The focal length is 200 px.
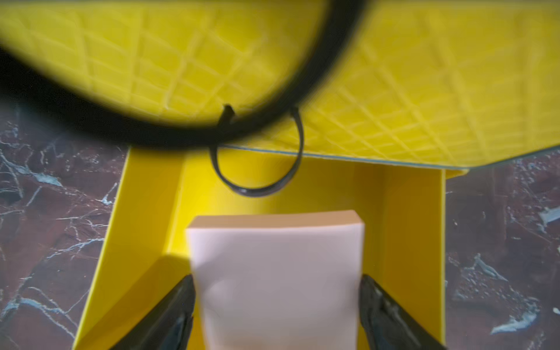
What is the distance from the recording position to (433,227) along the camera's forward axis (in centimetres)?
10.3

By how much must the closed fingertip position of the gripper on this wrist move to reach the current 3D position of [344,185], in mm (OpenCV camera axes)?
(57, -40, 70)

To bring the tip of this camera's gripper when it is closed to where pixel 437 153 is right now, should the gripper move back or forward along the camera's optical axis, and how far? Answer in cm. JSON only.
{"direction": "back", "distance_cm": 1.8}

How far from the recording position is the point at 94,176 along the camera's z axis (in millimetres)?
197

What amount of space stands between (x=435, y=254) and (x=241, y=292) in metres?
0.097

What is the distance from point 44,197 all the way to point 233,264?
0.242 m

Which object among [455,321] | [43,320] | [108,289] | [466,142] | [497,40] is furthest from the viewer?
[43,320]

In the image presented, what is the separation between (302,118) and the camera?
0.212ft

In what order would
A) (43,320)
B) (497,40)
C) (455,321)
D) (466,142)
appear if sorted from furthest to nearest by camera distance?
1. (43,320)
2. (455,321)
3. (466,142)
4. (497,40)

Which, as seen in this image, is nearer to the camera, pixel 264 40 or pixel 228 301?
pixel 264 40

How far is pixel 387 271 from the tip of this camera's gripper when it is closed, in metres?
0.098

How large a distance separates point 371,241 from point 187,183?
0.162 metres

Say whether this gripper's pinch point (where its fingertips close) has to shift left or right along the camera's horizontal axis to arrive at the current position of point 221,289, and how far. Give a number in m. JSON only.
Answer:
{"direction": "left", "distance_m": 0.024}

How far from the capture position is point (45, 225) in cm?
19.1

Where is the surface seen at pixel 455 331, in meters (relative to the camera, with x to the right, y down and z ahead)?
(0.130, 0.107, 0.141)

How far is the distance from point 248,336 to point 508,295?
190 mm

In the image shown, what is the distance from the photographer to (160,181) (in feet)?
0.500

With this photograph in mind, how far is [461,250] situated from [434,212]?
85 millimetres

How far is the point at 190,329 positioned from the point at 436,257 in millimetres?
123

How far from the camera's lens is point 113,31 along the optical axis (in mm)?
41

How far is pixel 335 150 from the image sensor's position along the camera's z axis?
0.088 m

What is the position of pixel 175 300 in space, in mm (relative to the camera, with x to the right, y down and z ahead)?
(-39, 47, 77)

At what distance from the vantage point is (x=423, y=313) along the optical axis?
0.103 metres

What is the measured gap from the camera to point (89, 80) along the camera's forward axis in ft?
0.190

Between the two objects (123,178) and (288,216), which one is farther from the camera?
(123,178)

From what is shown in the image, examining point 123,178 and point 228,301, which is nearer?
point 228,301

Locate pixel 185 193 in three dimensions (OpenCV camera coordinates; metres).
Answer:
(-0.081, 0.018, 0.176)
